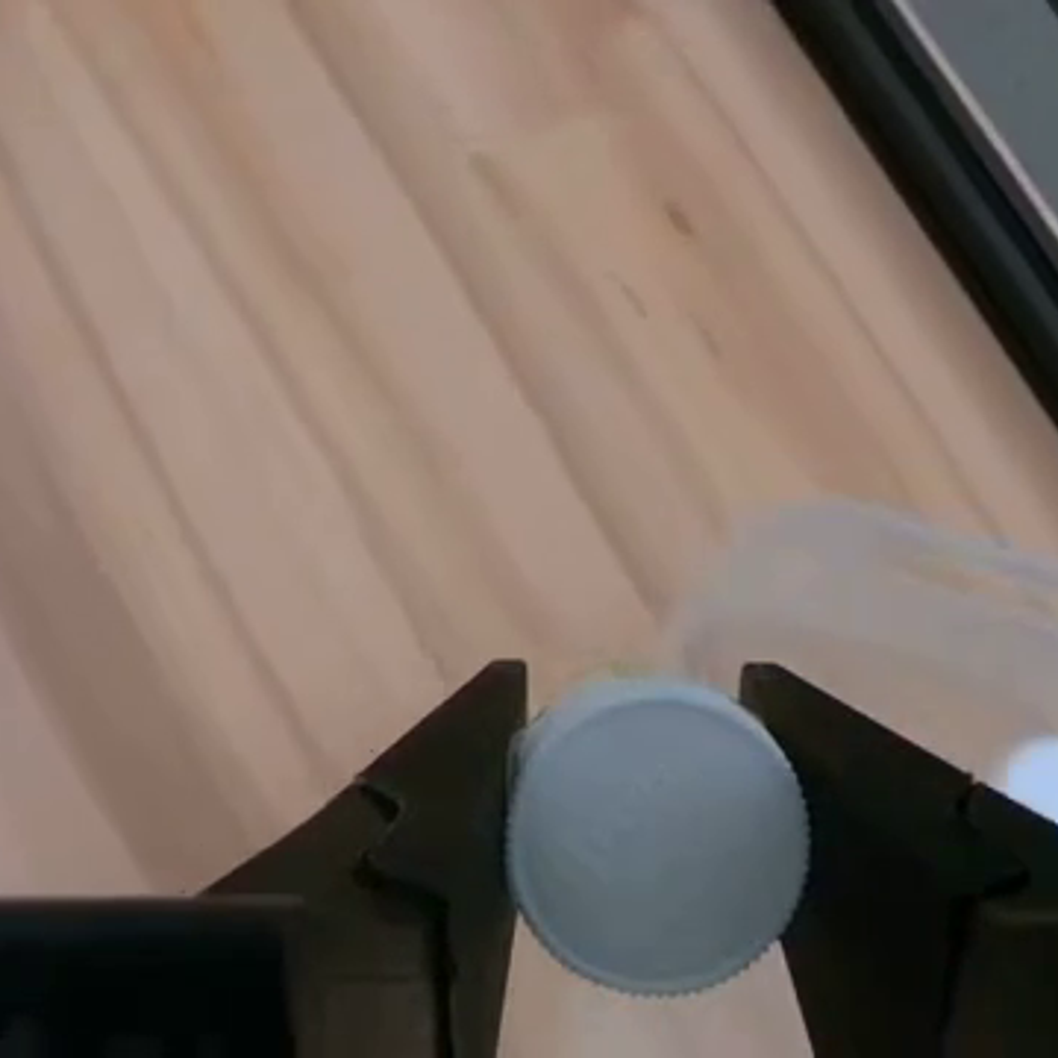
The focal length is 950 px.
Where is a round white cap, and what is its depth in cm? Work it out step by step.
Pixel: (656, 833)
Edges: (658, 677), (658, 994)
Span in the image = 994 - 677 = 317 px
Real span ≈ 2.8 cm
Depth = focal length × real span / span in the image = 950 × 2.8 / 317 = 8.4 cm
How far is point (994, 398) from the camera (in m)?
0.279
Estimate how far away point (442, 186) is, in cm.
27.3
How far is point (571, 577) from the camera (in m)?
0.254
